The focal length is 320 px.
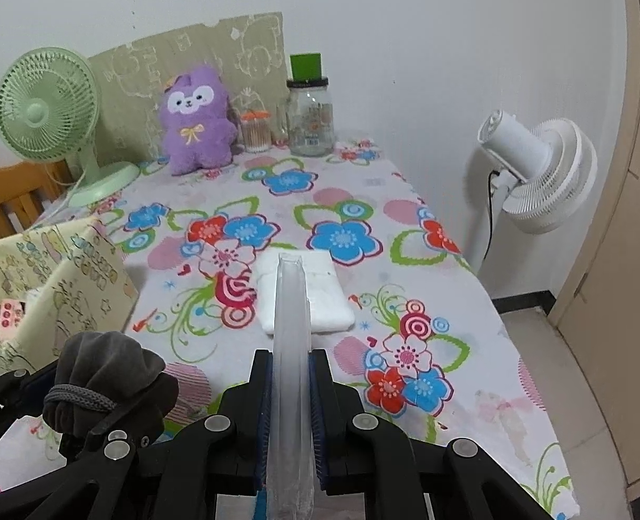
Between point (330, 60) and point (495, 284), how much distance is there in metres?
0.944

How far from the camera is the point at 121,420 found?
90 mm

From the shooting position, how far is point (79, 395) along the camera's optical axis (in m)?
0.089

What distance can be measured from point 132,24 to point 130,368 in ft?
2.333

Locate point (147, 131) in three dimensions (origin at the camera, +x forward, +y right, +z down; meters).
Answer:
(0.612, -0.377, -0.296)

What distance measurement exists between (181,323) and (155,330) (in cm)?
2.5

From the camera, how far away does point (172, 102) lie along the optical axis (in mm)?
514

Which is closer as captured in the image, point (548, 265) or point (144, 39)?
point (144, 39)

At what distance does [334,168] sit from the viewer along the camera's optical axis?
518mm

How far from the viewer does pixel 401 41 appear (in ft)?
1.856

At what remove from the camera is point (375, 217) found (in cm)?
39.3

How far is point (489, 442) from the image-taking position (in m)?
0.173

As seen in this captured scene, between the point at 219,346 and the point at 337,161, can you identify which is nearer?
the point at 219,346

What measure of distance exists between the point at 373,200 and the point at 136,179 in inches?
18.22

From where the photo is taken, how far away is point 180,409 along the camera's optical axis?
0.199 meters

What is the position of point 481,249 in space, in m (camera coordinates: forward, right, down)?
(0.763, 0.418, -0.032)

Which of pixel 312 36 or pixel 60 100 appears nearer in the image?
pixel 60 100
